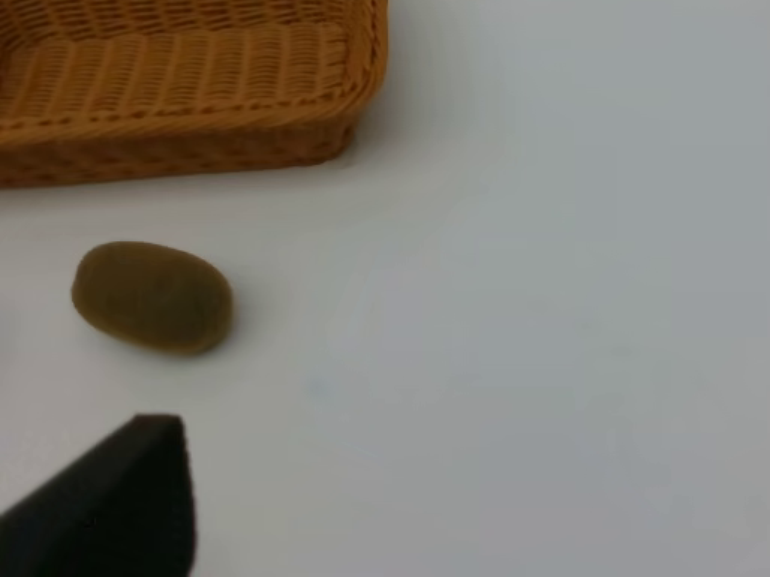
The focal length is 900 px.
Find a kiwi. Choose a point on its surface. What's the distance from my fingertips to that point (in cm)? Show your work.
Where the fingertips would meet: pixel (512, 455), depth: about 12.0 cm
Kiwi: pixel (152, 295), depth: about 43.0 cm
Ahead = object depth - fingertip depth = 43.0 - 12.0 = 31.0 cm
Right of the fingertips: about -15.8 cm
Down from the fingertips: about 0.3 cm
Total distance = sqrt(ahead^2 + right^2 + down^2) = sqrt(31.0^2 + (-15.8)^2 + 0.3^2) = 34.8 cm
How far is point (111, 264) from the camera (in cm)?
43.4
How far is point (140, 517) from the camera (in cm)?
10.4
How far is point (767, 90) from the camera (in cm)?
56.9
